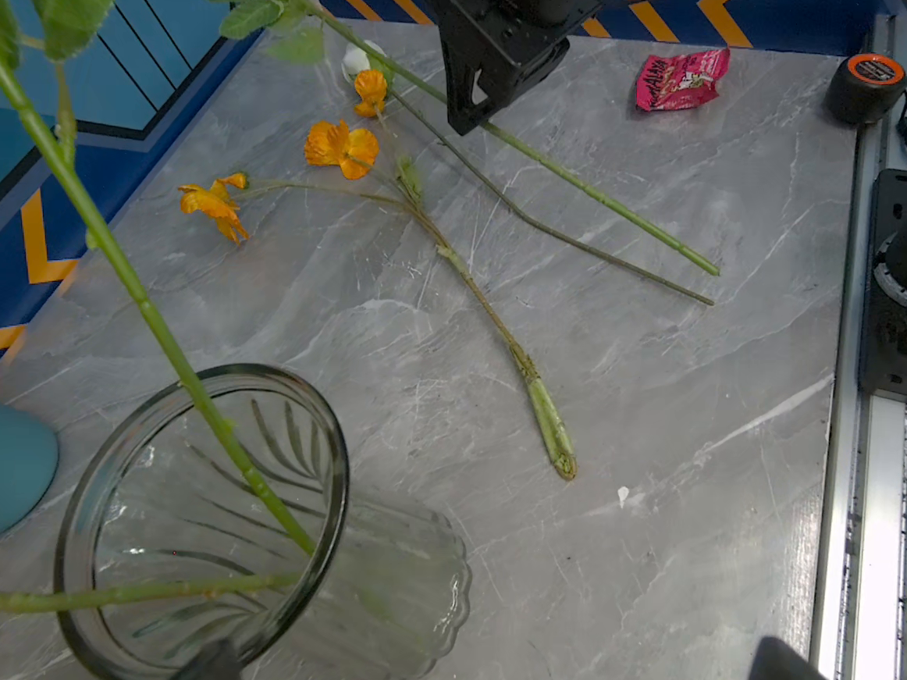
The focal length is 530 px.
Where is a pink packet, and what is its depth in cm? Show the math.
Pixel: (679, 80)
Opposite edges: (636, 86), (721, 77)
Span in the image = sqrt((721 - 636)^2 + (86 - 77)^2) = 85 px
True span: about 7.9 cm
Depth = focal length * true span / span in the image = 530 * 7.9 / 85 = 49.3 cm
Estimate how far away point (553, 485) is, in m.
0.37
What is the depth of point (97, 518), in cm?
18.0
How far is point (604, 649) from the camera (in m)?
0.32
